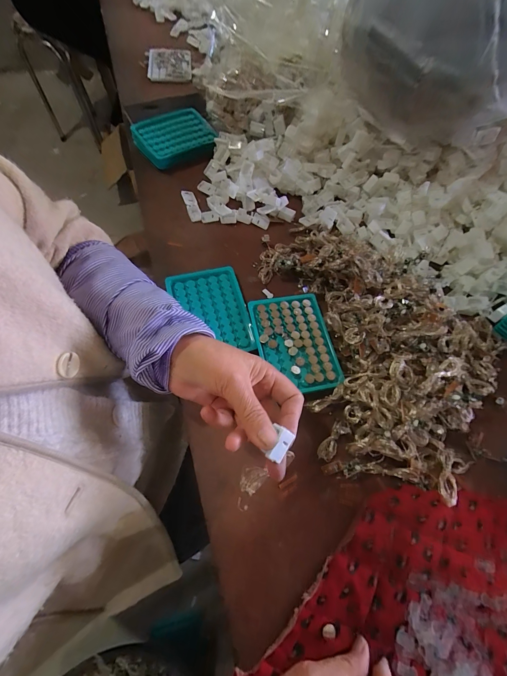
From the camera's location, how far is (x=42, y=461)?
20.3 cm

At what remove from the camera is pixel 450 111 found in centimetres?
39.3

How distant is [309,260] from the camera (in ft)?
1.326

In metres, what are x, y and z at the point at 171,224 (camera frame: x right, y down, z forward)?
(-0.132, -0.183, 0.449)

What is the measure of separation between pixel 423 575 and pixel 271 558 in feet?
0.477

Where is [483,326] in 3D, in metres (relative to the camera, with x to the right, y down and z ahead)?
(0.323, -0.016, 0.394)

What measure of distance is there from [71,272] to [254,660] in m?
0.394

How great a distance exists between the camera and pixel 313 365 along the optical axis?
344 millimetres

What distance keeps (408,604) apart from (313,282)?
36.4cm

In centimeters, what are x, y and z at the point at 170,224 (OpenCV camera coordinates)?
(-13.3, -18.3, 45.1)

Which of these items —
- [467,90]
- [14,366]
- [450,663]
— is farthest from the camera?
[467,90]

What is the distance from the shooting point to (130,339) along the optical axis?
255 millimetres

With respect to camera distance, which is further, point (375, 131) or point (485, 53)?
point (375, 131)

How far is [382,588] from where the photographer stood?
26.2 centimetres

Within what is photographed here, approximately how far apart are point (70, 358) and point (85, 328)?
0.101 feet

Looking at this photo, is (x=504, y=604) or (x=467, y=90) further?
(x=467, y=90)

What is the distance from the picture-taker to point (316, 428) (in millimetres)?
326

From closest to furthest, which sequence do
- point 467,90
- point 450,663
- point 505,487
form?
point 450,663 → point 505,487 → point 467,90

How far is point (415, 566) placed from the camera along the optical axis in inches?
10.52

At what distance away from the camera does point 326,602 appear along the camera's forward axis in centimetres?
25.3

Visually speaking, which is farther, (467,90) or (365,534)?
(467,90)

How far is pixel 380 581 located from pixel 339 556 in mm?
42

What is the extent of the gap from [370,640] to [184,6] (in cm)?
140.7
